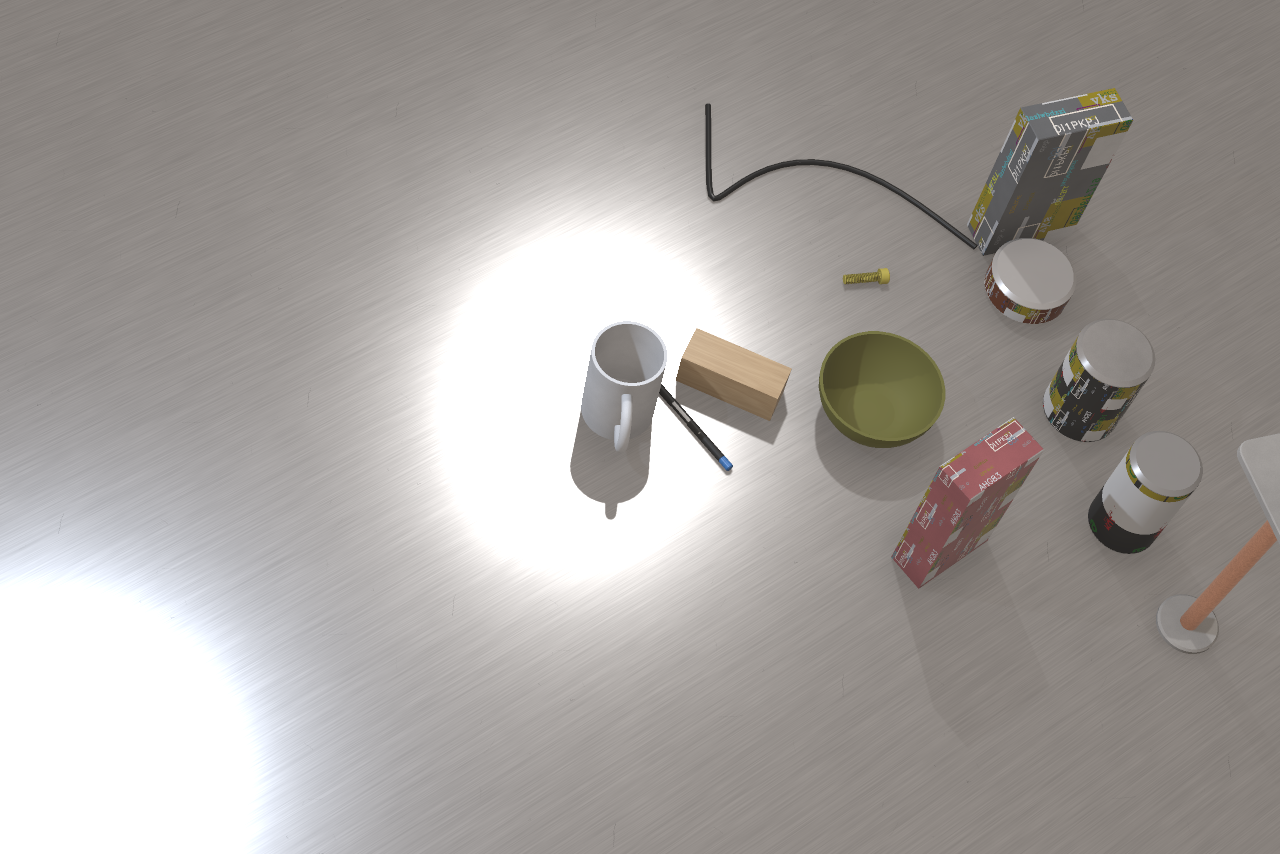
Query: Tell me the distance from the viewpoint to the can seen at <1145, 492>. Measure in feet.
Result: The camera is 5.4 ft from the can seen at <1145, 492>.
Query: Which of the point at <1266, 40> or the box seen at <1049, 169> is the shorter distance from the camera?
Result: The closer one is the box seen at <1049, 169>.
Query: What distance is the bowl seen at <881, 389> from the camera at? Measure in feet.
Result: It's roughly 5.9 ft from the lens.
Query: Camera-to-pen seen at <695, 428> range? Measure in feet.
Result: 5.7 ft or so.
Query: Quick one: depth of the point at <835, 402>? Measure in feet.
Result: Depth: 5.8 ft.
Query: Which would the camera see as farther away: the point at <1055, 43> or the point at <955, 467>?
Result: The point at <1055, 43> is more distant.
